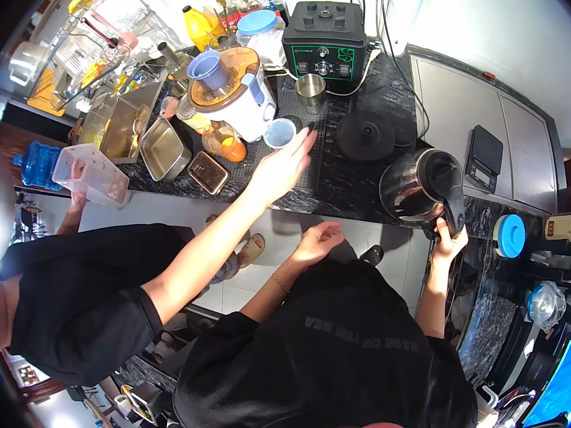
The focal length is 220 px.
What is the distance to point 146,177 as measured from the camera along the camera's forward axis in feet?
2.250

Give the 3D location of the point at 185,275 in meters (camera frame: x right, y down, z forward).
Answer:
(-0.161, 0.096, 0.313)

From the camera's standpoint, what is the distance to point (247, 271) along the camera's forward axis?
148.4 centimetres

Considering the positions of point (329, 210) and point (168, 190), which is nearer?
point (329, 210)

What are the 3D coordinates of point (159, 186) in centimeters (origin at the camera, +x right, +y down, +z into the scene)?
(-43.9, -9.8, 66.6)

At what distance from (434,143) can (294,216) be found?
1007 mm

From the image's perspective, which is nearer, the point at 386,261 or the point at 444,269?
the point at 444,269

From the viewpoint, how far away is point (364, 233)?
4.386 feet

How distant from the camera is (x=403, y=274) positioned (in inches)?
49.51

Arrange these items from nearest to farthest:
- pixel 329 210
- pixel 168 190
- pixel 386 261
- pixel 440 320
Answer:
1. pixel 440 320
2. pixel 329 210
3. pixel 168 190
4. pixel 386 261

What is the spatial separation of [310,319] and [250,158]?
467mm

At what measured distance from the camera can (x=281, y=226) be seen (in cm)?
144.5

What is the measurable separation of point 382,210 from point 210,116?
1.585 feet

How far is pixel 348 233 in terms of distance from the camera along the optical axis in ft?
4.504

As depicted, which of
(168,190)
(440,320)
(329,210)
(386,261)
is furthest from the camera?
(386,261)

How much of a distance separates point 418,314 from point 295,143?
429 mm

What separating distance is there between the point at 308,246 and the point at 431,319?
29.9 centimetres

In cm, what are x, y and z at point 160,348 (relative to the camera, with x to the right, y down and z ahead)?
(-81.8, 84.5, 103.5)

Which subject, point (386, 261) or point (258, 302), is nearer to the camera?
point (258, 302)

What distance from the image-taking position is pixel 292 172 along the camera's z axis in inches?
15.39

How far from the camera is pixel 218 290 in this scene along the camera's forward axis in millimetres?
1500

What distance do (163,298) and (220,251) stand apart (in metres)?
0.127

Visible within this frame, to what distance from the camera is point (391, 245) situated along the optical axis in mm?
1273
